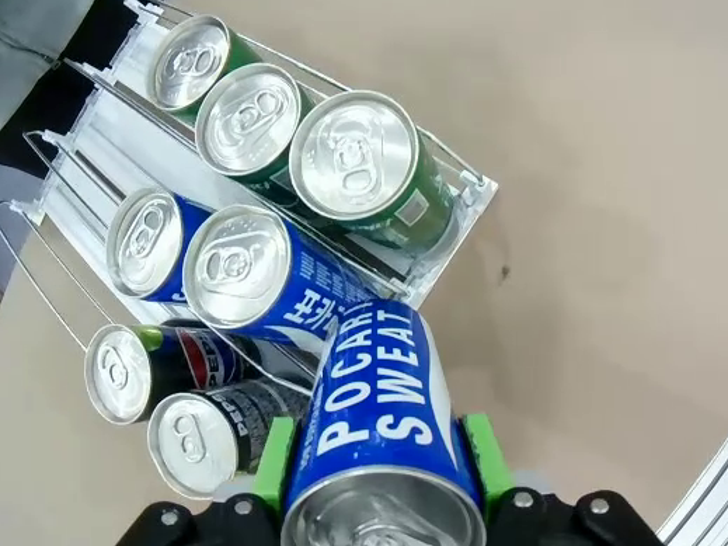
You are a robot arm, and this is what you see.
Estimate, in the real 3D scene, the distance from the spot at pixel (480, 204) to the green cans @ (354, 152). Reply in plain English.

They're about 140 millimeters apart.

Estimate, in the real 3D scene, the distance from the spot at pixel (333, 40) to the blue-and-white can @ (361, 385). Reply in plain English.

They're about 306 millimeters apart.

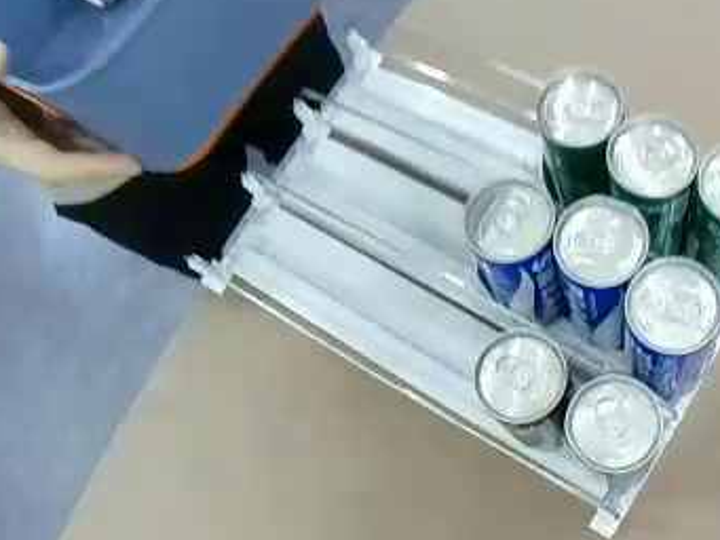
Estimate, in the real 3D scene, the distance from the cans @ (600, 247) to the spot at pixel (283, 515). Reply in plain English.

They're about 312 millimeters apart.

Estimate, in the real 3D scene, the distance from the dispenser @ (374, 207) to the spot at pixel (239, 79). Reply in plain English.

They're about 236 millimeters apart.

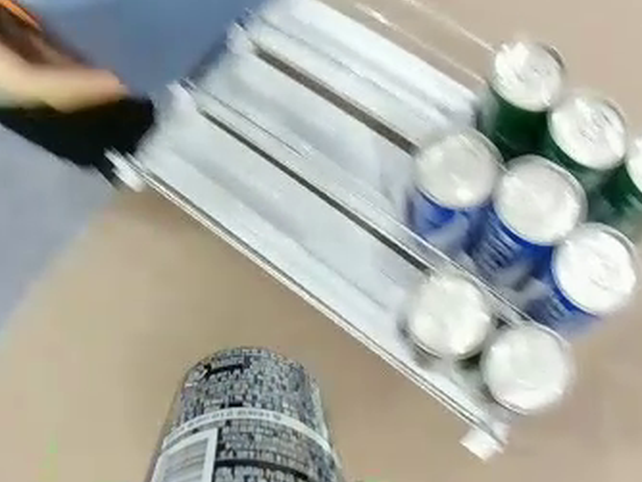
Estimate, in the real 3D scene, the distance from the spot at pixel (541, 166) to the spot at pixel (556, 348). Reply in plain English.

They're about 107 millimeters apart.

Estimate, in the real 3D scene, the distance from the spot at pixel (2, 465) to the spot at pixel (577, 223). Reply in plain English.

They're about 486 millimeters apart.

